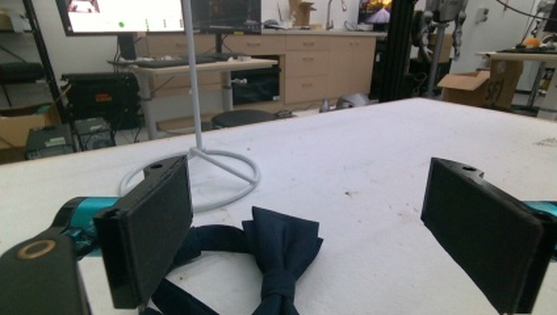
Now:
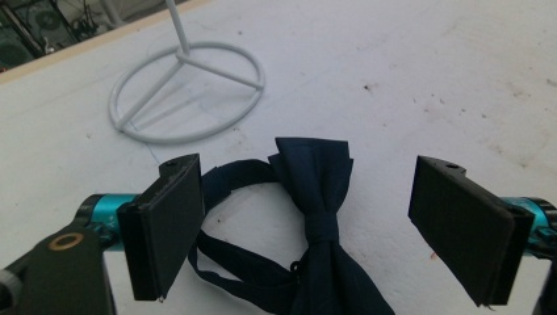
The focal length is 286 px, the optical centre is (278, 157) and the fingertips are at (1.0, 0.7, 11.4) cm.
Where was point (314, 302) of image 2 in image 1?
out of view
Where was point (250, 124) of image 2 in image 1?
[237, 207]
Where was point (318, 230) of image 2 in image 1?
[273, 283]
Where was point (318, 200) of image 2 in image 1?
[278, 258]
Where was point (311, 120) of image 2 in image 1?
[293, 210]
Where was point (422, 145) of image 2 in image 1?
[394, 239]
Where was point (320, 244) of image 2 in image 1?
[271, 297]
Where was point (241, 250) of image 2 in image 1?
[194, 299]
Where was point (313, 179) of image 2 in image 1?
[278, 242]
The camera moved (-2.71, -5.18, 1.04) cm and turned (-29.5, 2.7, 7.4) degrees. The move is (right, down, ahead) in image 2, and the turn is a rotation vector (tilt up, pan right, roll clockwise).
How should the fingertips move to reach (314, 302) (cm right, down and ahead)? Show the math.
Match in image 1: out of view, so can't triangulate
Depth by eye ≈ 12.9 cm
Right of the camera = (x − centre x) × depth ÷ focal length = (314 − 278) × 12.9 ÷ 286 = 1.6 cm
Down from the camera = (y − centre y) × depth ÷ focal length = (302 − 157) × 12.9 ÷ 286 = 6.5 cm
Offset = (right, down, depth) − fingertips = (1.6, 6.5, 12.9) − (1.0, 0.7, 11.4) = (0.6, 5.8, 1.5) cm
Between the fingers? no
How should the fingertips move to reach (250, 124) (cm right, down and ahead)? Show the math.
Match in image 1: (237, 207)
Lens distortion: small
Without the rotation = (237, 207) rotated by (29.5, -2.7, -7.4) degrees = (218, 62)
Disparity in y = 62 − 124 = -62 px
Pixels from centre = 62 − 157 = -95 px
Depth = (focal length × move down − pixels from centre × move ahead) ÷ disparity = (286 × (-5.18) − (-95) × 1.04) ÷ (-62) = (-1481.48 − (-98.8)) ÷ (-62) = -1382.68 ÷ (-62) = 22.3 cm
Right of the camera = (x − centre x) × depth ÷ focal length = (250 − 278) × 22.3 ÷ 286 = -2.2 cm
Down from the camera = (y − centre y) × depth ÷ focal length = (124 − 157) × 22.3 ÷ 286 = -2.6 cm
Offset = (right, down, depth) − fingertips = (-2.2, -2.6, 22.3) − (1.0, 0.7, 11.4) = (-3.2, -3.3, 10.9) cm
Between the fingers? no
